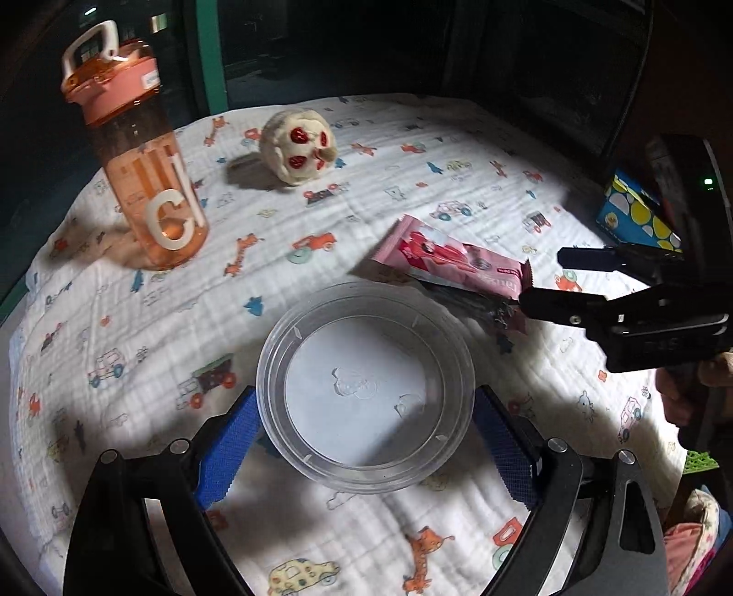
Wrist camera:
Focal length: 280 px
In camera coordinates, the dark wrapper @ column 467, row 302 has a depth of 21 cm.
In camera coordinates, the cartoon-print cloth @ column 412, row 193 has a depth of 30 cm.
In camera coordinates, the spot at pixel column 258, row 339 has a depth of 19 cm.
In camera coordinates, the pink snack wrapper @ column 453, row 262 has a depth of 22 cm.
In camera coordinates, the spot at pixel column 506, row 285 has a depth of 20 cm.
